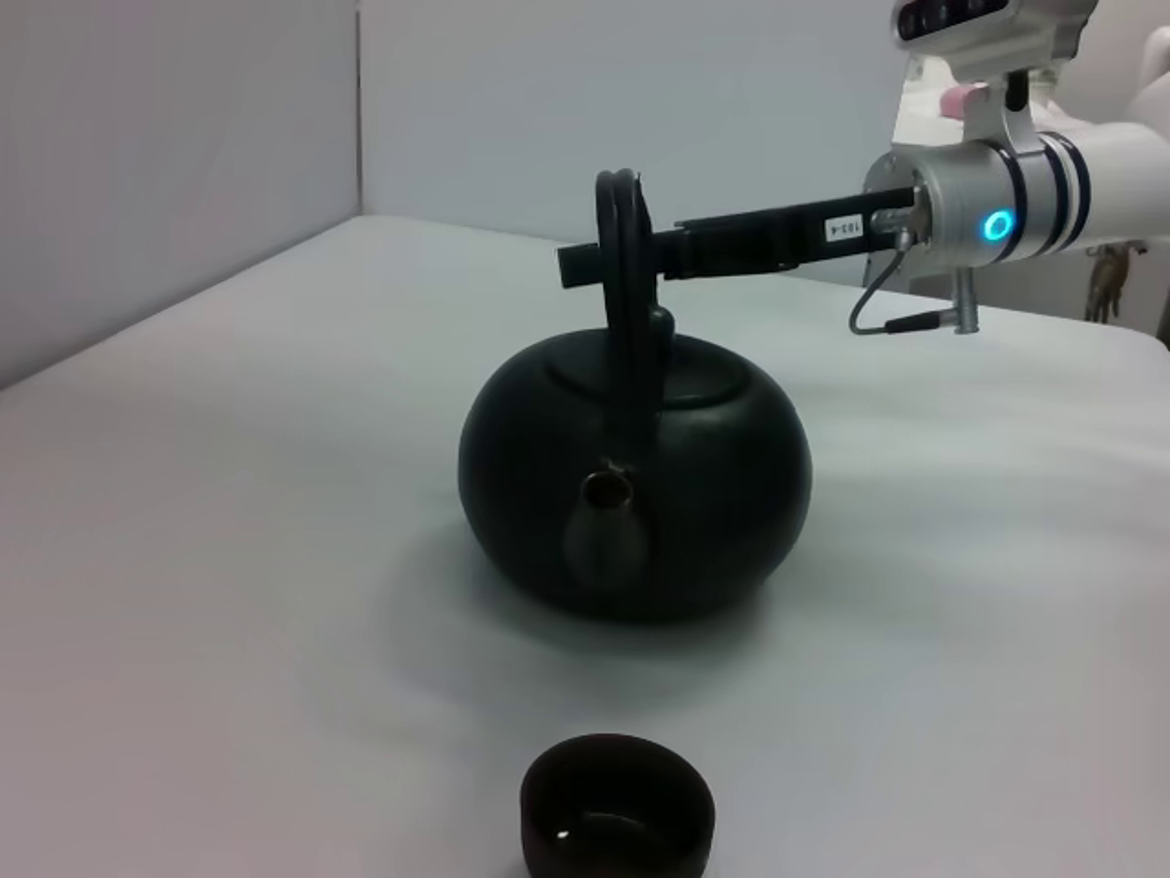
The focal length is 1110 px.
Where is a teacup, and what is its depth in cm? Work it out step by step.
Pixel: (618, 809)
Endpoints: (520, 805), (713, 805)
Span in the image = 713 - 520 = 193 px
Actual span ≈ 5.1 cm
Distance from the camera = focal length * actual span / span in the image = 1110 * 5.1 / 193 = 29.3 cm
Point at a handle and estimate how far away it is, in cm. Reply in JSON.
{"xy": [622, 256], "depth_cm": 36.3}
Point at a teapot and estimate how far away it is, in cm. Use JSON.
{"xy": [631, 487], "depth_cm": 36.3}
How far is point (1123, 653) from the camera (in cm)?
42.1
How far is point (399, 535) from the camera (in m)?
0.460
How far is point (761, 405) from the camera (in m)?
0.392
